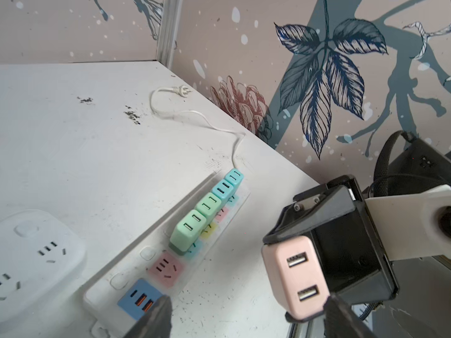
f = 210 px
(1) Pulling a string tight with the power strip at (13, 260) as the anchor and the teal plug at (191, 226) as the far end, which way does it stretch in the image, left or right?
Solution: right
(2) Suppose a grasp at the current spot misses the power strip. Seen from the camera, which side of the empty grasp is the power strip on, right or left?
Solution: left
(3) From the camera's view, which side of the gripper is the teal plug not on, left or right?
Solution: right
